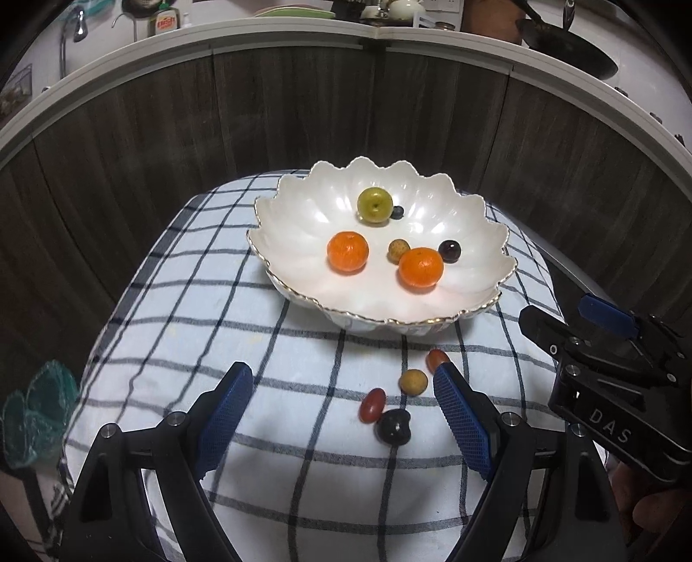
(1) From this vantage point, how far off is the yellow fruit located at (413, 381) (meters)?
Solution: I'd estimate 0.199 meters.
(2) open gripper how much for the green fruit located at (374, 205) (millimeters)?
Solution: My estimate is 48 millimeters.
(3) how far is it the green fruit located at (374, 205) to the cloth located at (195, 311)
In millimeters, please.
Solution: Straight line: 248 millimeters.
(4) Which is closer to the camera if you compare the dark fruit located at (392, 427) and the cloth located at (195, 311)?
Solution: The dark fruit, I think.
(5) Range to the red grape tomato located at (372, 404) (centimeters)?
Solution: Looks like 18.9 centimeters.
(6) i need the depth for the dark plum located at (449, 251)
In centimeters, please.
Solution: Roughly 29.5 centimeters.
